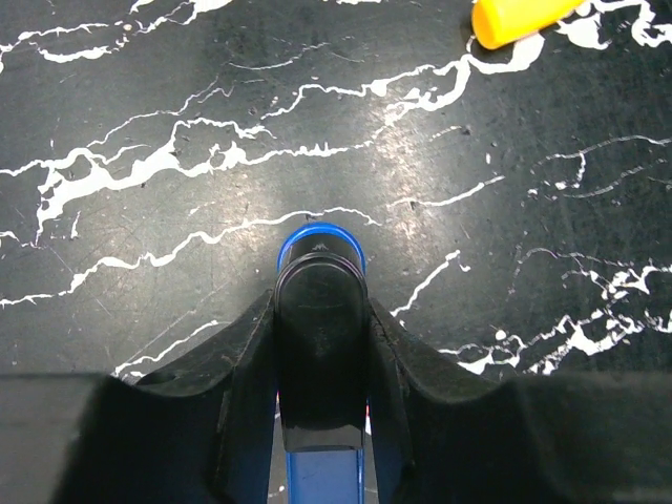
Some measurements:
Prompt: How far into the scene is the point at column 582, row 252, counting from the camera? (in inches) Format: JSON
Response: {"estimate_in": 7.4}

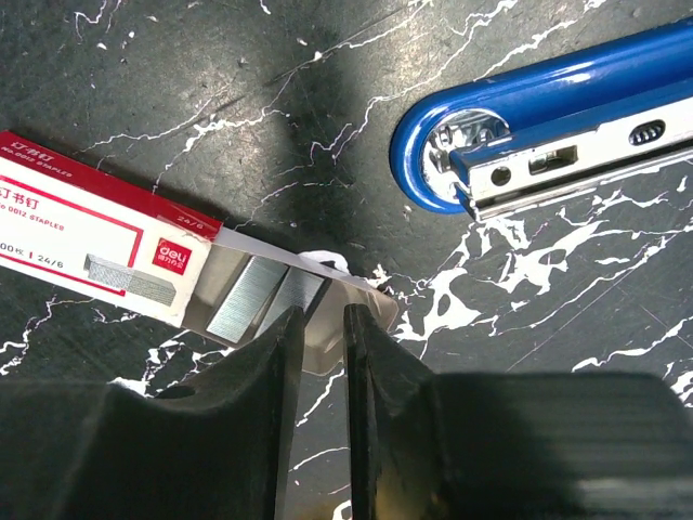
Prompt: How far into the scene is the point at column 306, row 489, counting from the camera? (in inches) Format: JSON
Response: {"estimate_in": 8.6}

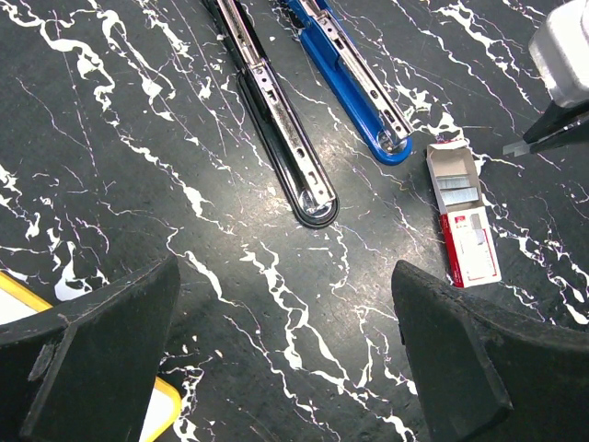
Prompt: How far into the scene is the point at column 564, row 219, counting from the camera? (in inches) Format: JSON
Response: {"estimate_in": 13.7}

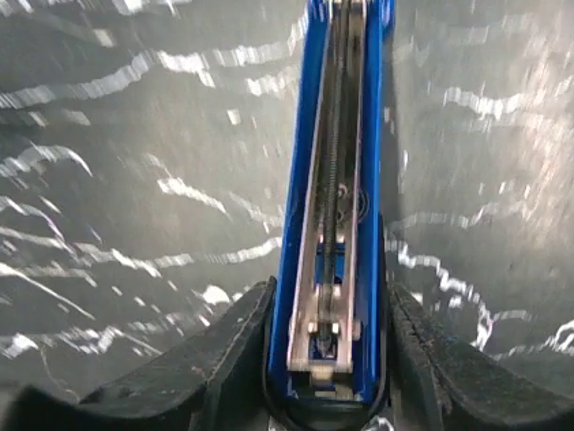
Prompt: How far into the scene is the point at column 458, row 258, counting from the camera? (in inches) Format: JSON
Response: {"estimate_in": 7.6}

